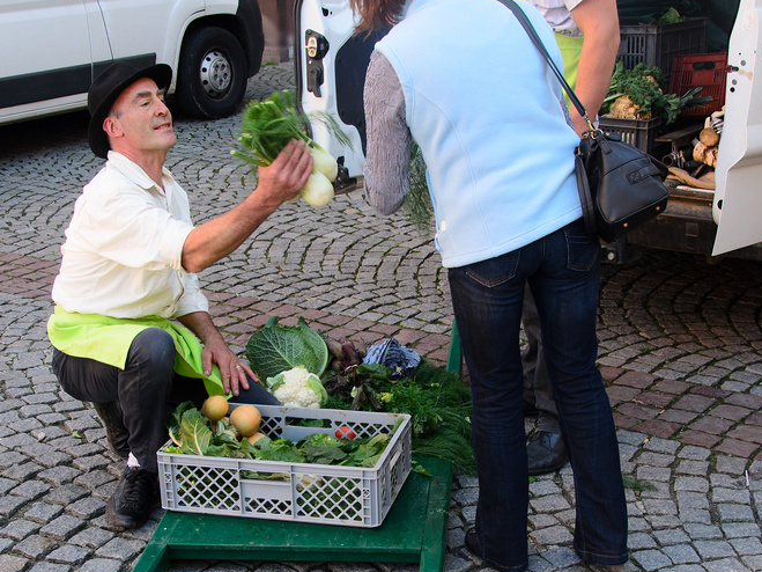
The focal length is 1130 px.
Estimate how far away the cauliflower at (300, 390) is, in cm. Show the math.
Edge pixels: (268, 388), (324, 388)
Real span ≈ 20.2 cm
Apparent span = 324 − 268 = 56 px
Depth = focal length × real span ÷ apparent span = 1130 × 20.2 ÷ 56 = 407.6 cm
